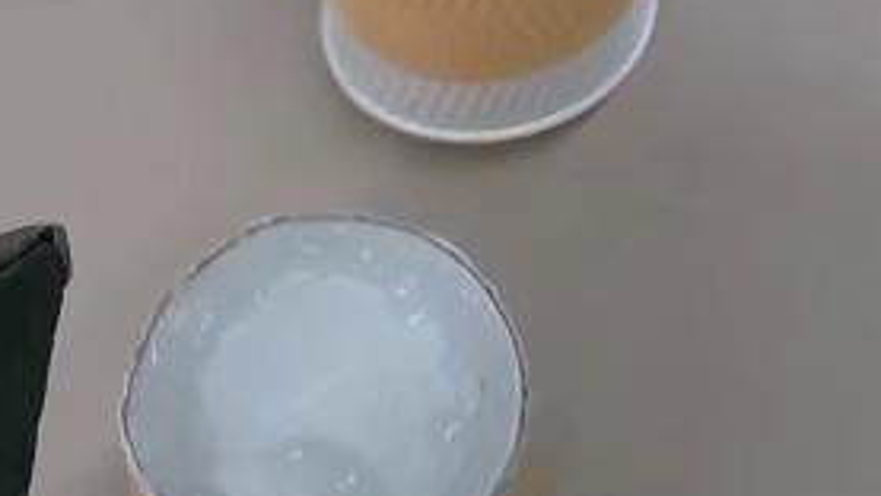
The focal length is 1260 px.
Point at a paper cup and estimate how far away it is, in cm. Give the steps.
Pixel: (326, 395)
Opposite edges: (134, 490), (524, 460)
Apparent size = sqrt((524 - 134)^2 + (490 - 460)^2) = 391 px
Actual size ≈ 4.9 cm
Distance = focal length * actual size / apparent size = 1260 * 4.9 / 391 = 15.8 cm
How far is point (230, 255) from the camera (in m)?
0.175
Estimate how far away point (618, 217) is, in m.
0.262
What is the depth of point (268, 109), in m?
0.278
